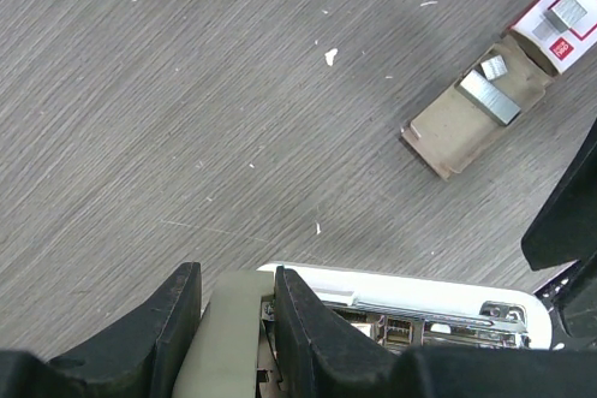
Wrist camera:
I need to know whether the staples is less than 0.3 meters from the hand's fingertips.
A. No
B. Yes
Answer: B
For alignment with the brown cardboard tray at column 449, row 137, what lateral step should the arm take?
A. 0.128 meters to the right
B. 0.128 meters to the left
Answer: A
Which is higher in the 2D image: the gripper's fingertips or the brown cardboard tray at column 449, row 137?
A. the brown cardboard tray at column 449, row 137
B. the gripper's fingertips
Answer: A
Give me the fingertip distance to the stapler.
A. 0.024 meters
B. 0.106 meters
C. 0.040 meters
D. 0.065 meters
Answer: D
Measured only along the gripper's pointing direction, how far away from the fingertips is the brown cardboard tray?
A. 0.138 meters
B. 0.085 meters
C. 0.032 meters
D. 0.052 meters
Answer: A
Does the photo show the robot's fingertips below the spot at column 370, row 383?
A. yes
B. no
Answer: B
